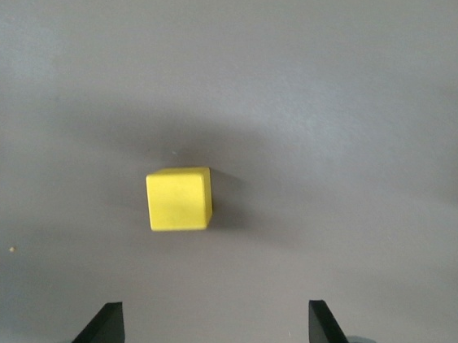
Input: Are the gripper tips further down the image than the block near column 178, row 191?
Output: Yes.
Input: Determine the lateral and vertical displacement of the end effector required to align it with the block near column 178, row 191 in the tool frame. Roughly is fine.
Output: The gripper should go 0.04 m to the left and 0.05 m up.
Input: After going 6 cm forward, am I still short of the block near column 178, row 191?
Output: Yes.
